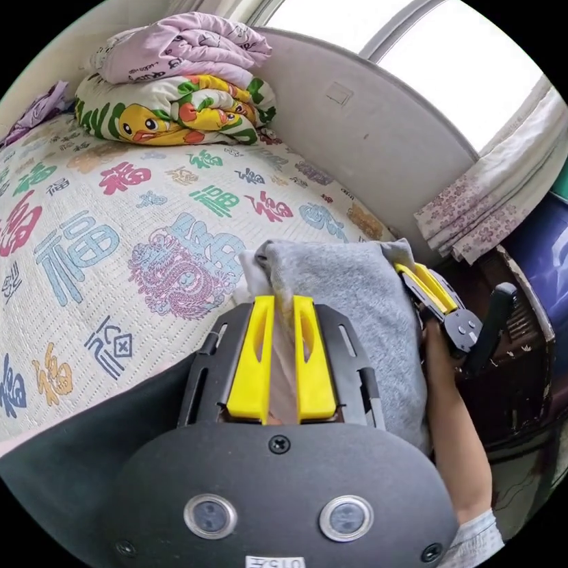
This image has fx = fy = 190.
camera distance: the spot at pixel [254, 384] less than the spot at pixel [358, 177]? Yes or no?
Yes
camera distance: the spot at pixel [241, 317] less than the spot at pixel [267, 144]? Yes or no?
Yes
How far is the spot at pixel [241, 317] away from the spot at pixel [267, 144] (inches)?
34.0 in
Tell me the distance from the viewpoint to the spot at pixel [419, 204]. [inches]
26.6 in
